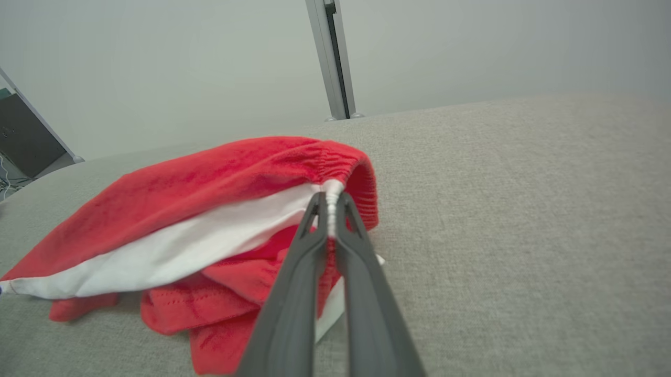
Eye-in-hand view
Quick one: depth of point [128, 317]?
About 0.168 m from the camera.
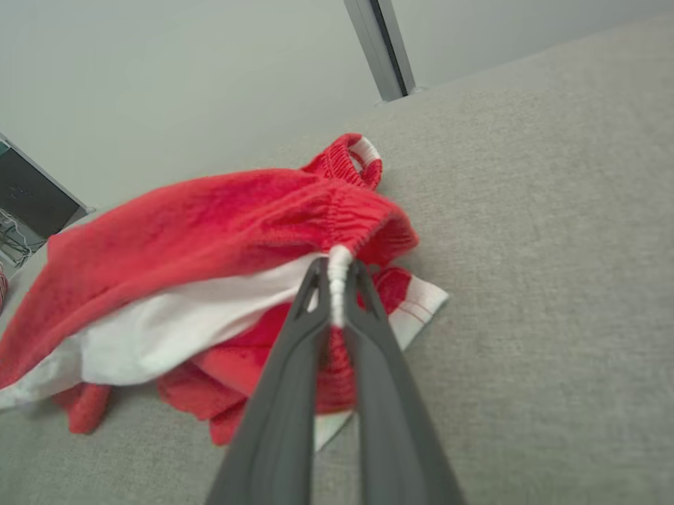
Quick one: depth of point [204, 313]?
About 0.135 m from the camera.
